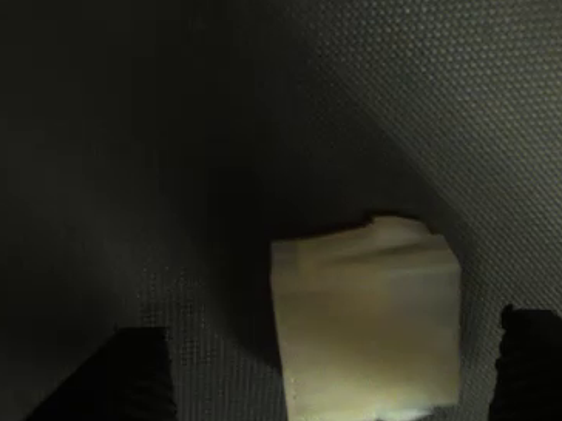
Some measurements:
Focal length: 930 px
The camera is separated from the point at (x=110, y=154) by 0.126 m.
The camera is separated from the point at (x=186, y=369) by 0.141 m.
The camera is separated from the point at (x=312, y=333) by 0.128 m.
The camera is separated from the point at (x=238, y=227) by 0.131 m.
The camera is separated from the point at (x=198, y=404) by 0.143 m.
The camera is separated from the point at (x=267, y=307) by 0.137 m.
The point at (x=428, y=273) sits 0.125 m from the camera.
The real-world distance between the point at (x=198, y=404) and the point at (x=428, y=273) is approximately 0.043 m.
